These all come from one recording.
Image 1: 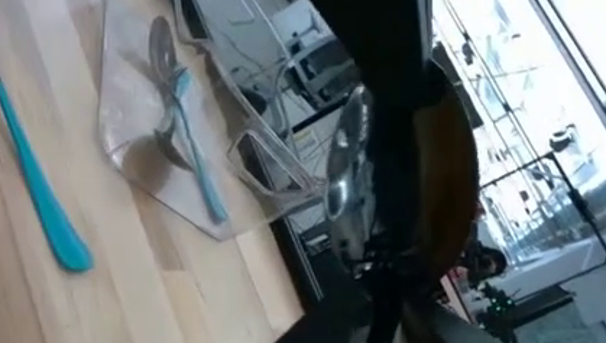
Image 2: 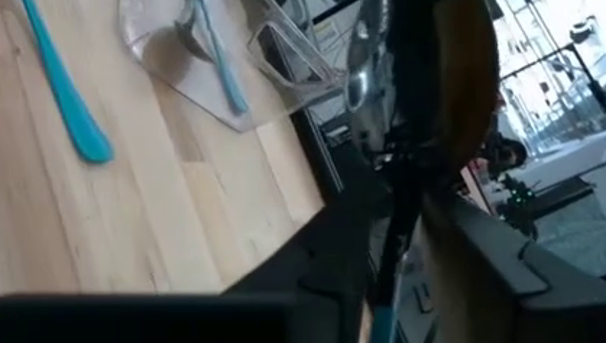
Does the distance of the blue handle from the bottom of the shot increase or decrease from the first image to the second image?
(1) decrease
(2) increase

2

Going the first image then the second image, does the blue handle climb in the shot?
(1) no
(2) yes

2

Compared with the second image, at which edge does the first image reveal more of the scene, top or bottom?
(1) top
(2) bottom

1

